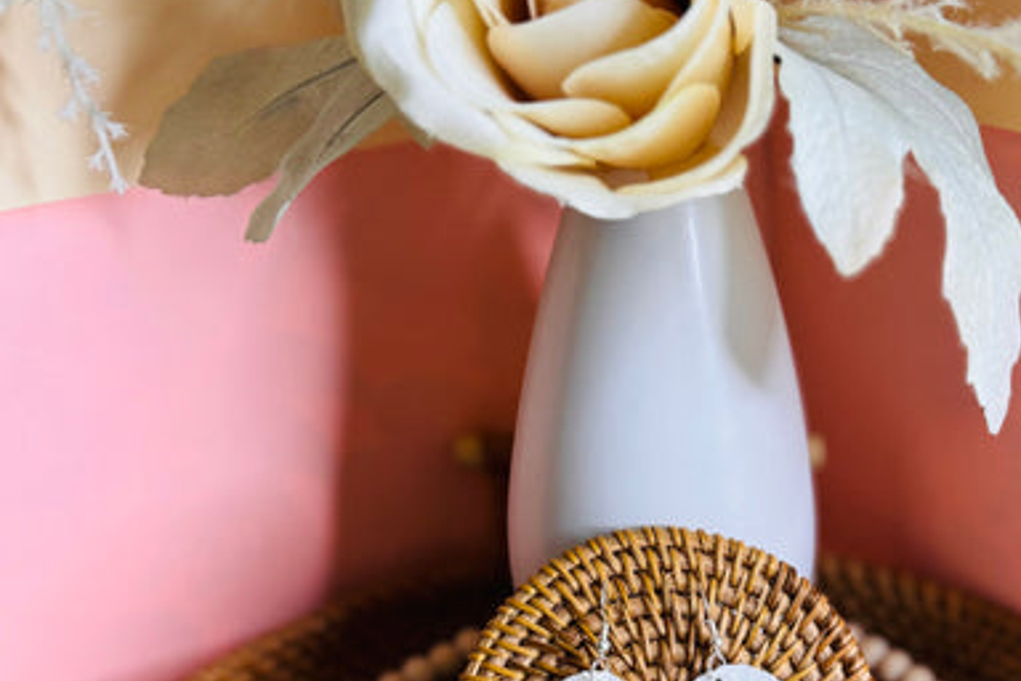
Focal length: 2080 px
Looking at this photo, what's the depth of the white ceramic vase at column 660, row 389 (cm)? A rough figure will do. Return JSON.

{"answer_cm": 53}

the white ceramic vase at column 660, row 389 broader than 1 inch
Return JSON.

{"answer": true}

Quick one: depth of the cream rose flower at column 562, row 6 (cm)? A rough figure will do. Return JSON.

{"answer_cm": 47}

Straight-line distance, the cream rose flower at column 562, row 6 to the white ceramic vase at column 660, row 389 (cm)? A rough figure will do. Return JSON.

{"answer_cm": 11}

